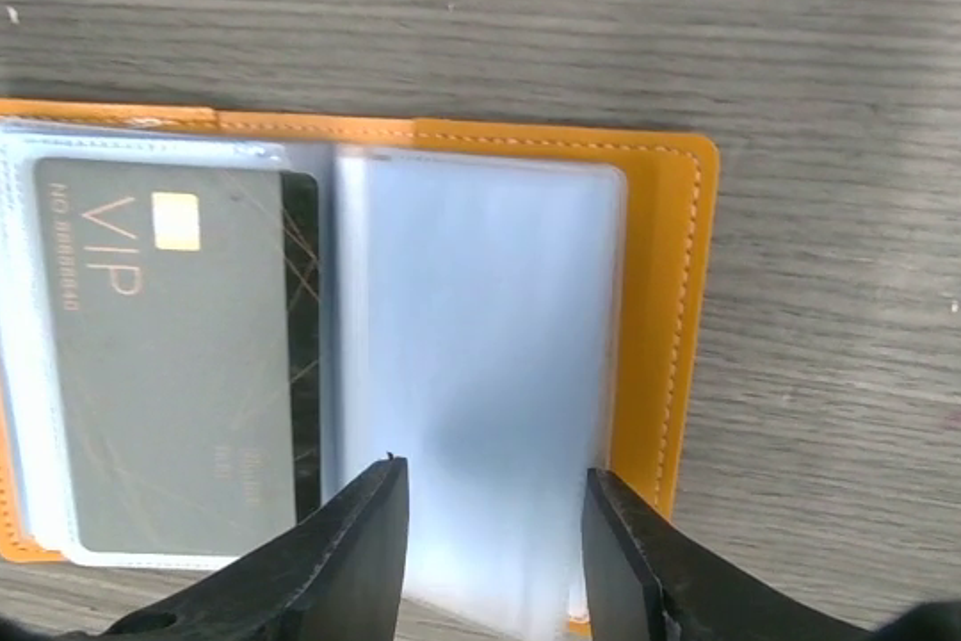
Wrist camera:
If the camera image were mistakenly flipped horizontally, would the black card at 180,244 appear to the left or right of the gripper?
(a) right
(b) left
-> (a) right
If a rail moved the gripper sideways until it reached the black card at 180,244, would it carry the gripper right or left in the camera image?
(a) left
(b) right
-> (a) left
